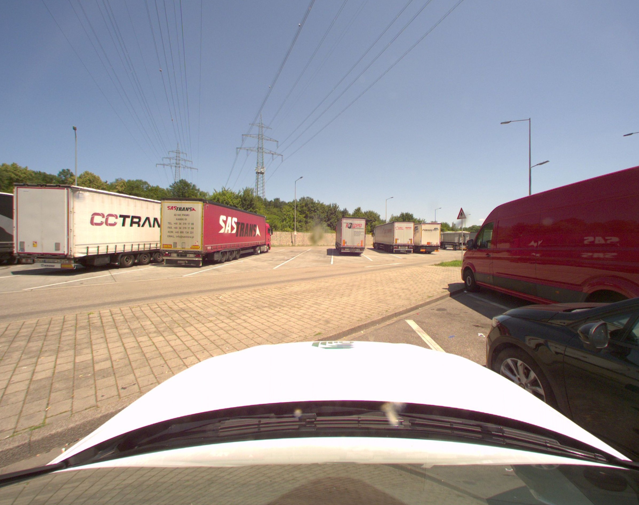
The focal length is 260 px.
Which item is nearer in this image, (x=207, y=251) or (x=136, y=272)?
(x=136, y=272)

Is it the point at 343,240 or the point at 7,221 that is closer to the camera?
the point at 7,221

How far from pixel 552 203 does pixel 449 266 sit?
9933mm

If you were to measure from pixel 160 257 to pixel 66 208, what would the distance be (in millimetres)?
6776

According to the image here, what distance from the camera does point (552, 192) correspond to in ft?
15.3

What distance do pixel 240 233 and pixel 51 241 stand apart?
10781 millimetres

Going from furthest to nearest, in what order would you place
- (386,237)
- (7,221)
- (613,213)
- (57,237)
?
(386,237), (7,221), (57,237), (613,213)

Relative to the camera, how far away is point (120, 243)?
47.5 ft

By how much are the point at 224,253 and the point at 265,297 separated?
12.8 meters

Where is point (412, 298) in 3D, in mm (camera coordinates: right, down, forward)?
(2357, 1158, 6507)

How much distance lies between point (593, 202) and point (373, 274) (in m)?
7.64

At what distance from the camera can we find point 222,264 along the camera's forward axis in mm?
17771

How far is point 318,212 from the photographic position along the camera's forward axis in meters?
57.4

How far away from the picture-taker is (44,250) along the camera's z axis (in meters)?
12.0

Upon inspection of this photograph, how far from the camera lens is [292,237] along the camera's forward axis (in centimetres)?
4888

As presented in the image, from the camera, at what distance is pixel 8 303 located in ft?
23.4

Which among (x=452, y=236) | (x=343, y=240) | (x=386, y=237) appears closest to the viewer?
(x=343, y=240)

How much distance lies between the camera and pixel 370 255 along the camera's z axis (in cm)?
2755

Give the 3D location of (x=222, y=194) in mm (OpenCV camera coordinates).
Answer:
(-16376, -9775, 44383)

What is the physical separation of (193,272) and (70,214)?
18.2 ft

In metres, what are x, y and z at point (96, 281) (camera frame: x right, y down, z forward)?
(-8.97, 1.15, 10.88)

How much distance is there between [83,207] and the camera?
485 inches

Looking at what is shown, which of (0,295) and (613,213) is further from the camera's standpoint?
(0,295)
